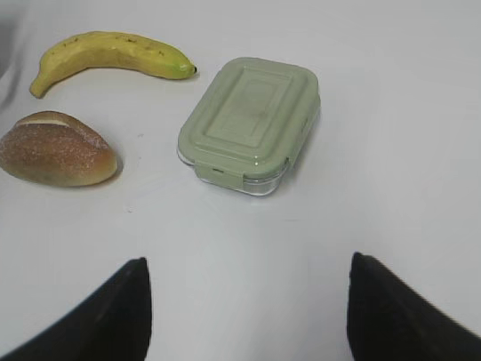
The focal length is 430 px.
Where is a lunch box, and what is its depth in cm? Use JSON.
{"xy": [251, 123], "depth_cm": 38.5}
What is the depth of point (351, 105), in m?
0.469
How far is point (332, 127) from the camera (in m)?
0.453
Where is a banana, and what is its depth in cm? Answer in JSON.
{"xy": [109, 55], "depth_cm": 51.6}
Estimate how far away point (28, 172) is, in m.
0.408
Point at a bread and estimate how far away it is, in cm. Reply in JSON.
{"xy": [53, 149], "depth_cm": 39.1}
